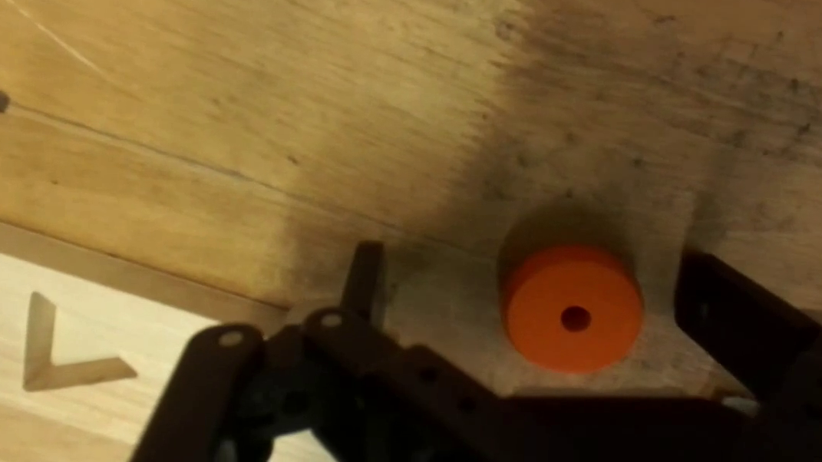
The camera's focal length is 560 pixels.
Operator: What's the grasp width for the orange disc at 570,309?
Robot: 3.6 cm
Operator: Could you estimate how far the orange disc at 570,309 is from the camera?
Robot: 15.1 cm
